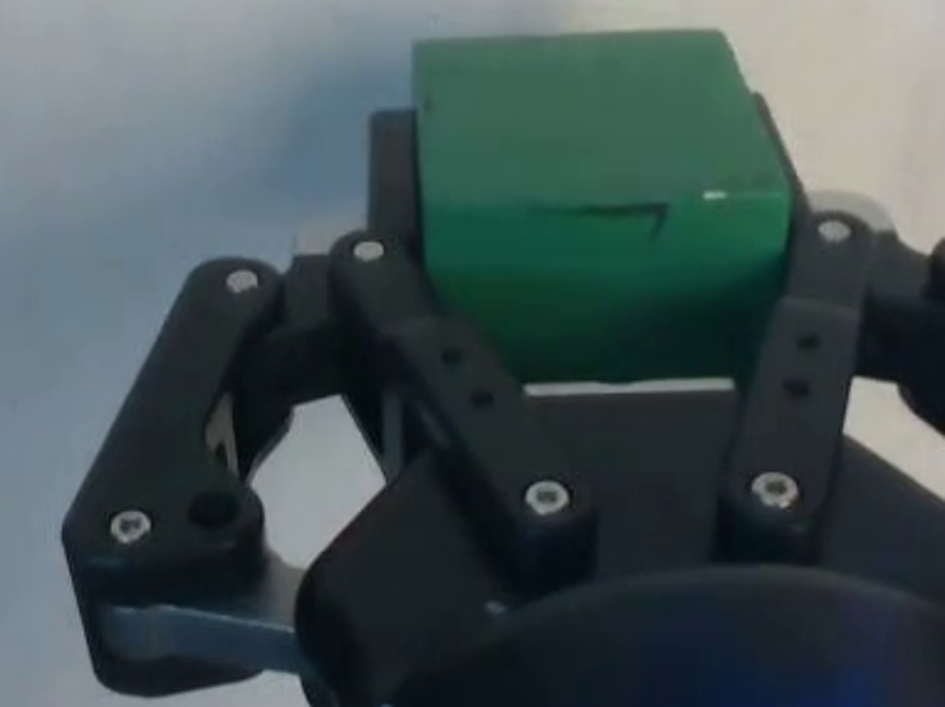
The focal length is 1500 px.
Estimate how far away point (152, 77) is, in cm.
28.5
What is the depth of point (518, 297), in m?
0.19
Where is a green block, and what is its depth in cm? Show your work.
Position in the image: (599, 255)
Endpoints: (424, 214), (790, 200)
Size in pixels = sqrt((790 - 424)**2 + (214 - 200)**2) = 366 px
Real size ~ 4.3 cm
Distance from the camera = focal length * real size / size in pixels = 1500 * 4.3 / 366 = 17.6 cm
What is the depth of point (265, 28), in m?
0.28
